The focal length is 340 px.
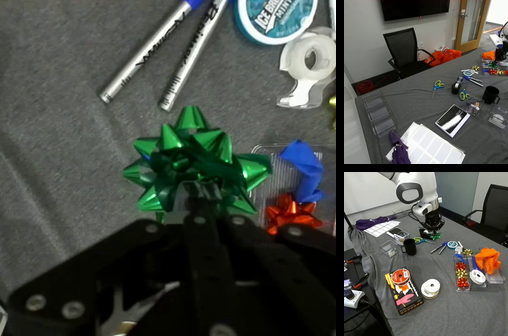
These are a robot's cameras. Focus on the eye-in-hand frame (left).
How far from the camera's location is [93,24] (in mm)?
326

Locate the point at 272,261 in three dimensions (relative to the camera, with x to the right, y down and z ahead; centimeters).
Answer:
(2.9, 2.6, 9.8)

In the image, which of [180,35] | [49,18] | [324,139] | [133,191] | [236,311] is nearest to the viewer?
[236,311]

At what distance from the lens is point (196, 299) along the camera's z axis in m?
0.079

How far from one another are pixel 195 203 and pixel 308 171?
266mm

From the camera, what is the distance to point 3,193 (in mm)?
344

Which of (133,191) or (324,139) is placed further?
(324,139)

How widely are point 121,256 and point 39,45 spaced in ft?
0.926

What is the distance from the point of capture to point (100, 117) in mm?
347

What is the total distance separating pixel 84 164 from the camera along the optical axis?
0.355 meters

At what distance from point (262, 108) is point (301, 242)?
28.8 cm

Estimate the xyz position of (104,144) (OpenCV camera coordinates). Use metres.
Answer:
(-0.067, -0.025, 0.355)

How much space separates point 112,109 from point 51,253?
0.173m

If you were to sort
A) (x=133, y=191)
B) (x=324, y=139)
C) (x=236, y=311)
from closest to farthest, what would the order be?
1. (x=236, y=311)
2. (x=133, y=191)
3. (x=324, y=139)

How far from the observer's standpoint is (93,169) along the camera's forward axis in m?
0.358

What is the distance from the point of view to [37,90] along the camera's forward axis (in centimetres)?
32.8

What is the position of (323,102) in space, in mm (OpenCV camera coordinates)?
(173, -73, 400)

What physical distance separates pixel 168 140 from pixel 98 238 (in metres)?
0.238

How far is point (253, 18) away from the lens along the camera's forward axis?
348 mm

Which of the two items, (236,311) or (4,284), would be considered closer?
(236,311)

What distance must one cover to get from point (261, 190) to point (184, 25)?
7.87 inches

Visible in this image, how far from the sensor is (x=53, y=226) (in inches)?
14.30

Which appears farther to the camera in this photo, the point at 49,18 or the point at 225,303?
the point at 49,18
